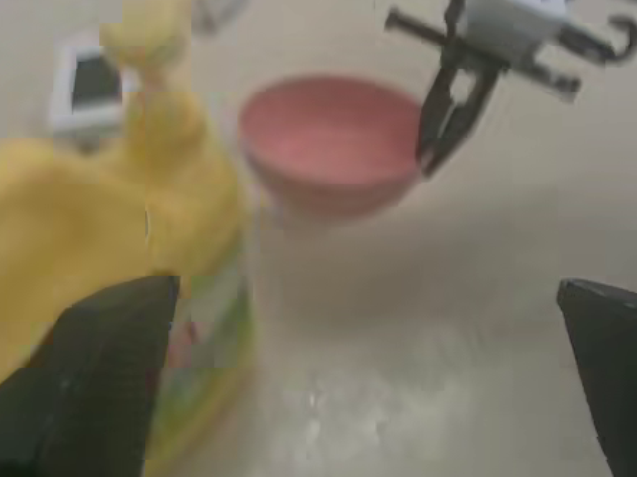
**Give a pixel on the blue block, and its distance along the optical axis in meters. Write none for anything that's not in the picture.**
none

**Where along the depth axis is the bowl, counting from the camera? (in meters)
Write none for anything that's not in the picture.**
about 0.388 metres

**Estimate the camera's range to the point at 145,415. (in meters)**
about 0.086 metres

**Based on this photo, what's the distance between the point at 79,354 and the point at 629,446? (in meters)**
about 0.074 metres

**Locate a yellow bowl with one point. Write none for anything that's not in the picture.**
none

